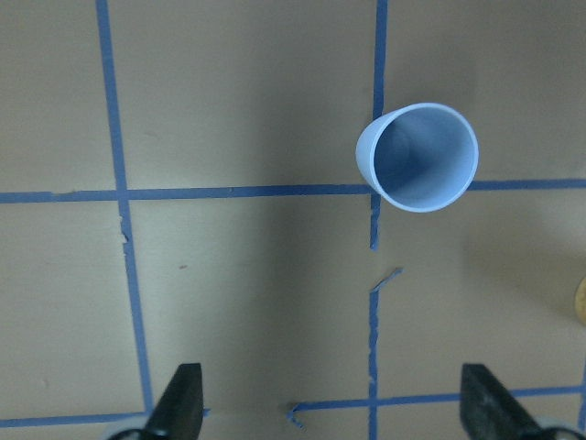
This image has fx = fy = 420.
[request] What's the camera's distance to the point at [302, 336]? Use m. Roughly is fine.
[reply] 0.48
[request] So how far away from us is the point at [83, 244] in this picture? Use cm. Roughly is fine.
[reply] 45
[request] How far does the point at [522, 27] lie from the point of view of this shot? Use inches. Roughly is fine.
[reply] 16
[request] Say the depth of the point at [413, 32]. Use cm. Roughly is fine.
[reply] 41
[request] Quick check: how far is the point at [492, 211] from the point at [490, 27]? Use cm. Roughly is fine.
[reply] 18
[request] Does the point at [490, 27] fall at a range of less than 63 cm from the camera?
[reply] Yes.
